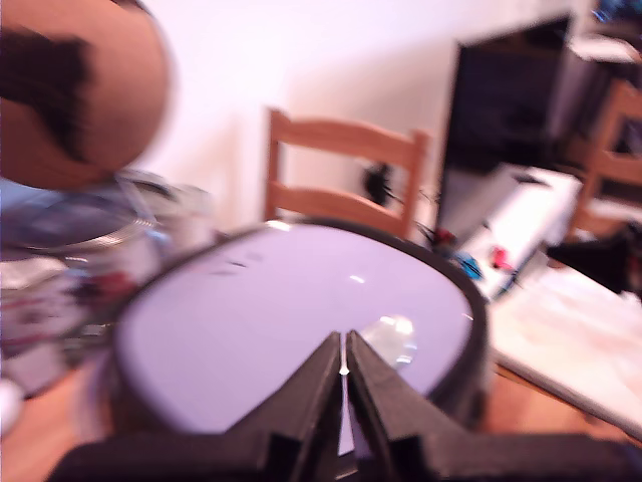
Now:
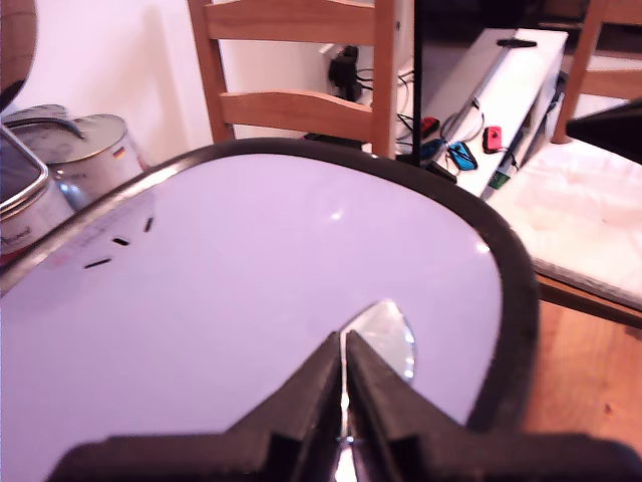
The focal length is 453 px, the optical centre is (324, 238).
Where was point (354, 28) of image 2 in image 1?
[392, 152]
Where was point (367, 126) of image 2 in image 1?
[392, 225]
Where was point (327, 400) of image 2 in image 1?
on the gripper
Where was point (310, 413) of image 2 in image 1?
on the gripper
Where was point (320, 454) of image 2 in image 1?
on the gripper
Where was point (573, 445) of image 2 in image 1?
on the gripper
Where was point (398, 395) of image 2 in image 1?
on the gripper
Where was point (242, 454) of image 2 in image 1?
on the gripper
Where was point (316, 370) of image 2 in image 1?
on the gripper
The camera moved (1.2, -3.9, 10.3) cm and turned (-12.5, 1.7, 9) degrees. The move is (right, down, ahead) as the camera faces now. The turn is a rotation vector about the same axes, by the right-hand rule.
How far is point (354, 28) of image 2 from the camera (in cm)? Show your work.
In image 1: (392, 152)
Lens distortion: small
Without the rotation = (392, 152) rotated by (12.5, -1.7, -9) degrees = (359, 35)
Disparity in y = 35 - 28 = 7 px, too small to triangulate
Depth by eye ≈ 50.5 cm
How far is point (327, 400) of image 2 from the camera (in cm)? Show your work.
In image 1: it moves with the camera, so can't triangulate
Depth by eye ≈ 9.8 cm
